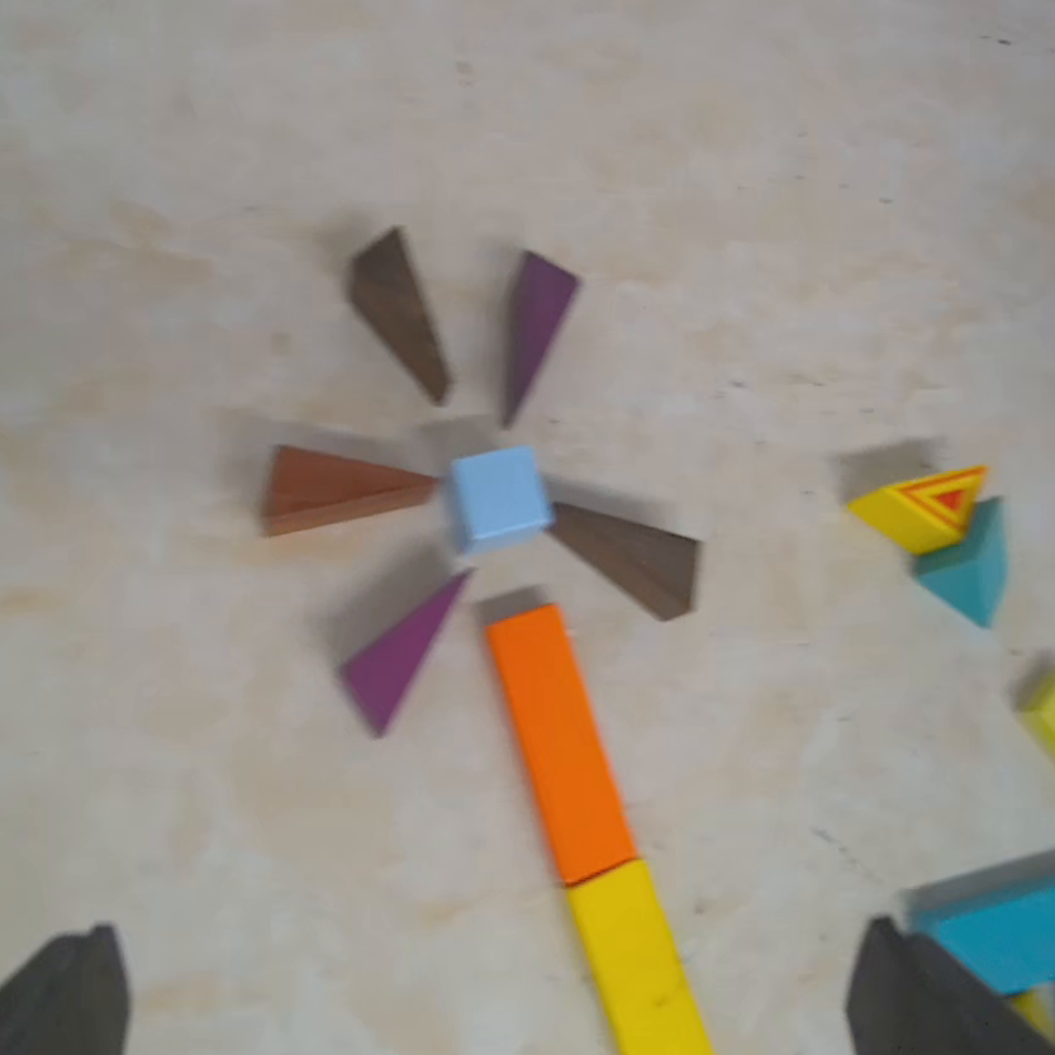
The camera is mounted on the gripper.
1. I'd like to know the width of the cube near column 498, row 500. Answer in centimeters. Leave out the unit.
3.6
